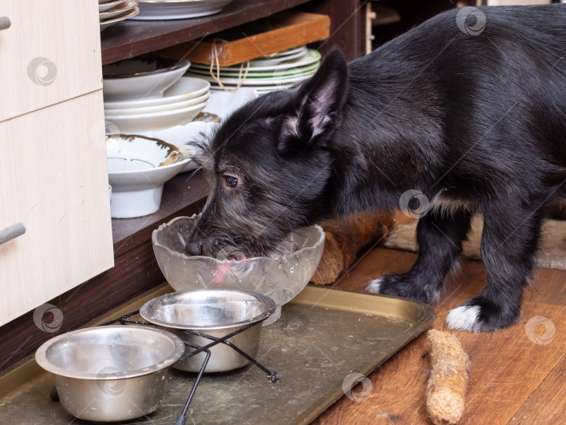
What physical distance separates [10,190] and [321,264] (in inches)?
43.0

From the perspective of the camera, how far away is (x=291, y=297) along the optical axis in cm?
214

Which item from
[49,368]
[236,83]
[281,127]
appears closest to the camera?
[49,368]

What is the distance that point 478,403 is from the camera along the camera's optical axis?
1.80 meters

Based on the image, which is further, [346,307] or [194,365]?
[346,307]

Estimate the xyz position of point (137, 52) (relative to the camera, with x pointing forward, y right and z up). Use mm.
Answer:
(2110, -383, 423)

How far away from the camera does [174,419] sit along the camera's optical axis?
64.6 inches

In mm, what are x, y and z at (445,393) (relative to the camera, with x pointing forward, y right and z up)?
(1692, 343, -383)

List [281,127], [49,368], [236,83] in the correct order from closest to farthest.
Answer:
[49,368], [281,127], [236,83]

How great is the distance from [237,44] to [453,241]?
96 cm

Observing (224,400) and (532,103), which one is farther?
(532,103)

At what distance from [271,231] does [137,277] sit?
420 millimetres

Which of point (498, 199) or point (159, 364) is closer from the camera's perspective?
point (159, 364)

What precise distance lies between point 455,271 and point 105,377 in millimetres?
1319

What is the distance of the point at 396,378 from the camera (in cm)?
192

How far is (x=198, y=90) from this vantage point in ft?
8.38

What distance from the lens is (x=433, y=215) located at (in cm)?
239

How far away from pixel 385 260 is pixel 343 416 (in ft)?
3.30

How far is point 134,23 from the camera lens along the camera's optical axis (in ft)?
7.71

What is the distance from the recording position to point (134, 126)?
247cm

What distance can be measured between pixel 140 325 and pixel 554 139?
1180mm

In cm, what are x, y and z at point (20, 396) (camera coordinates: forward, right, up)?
(175, -57, -40)

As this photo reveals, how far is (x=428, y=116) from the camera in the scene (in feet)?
6.66
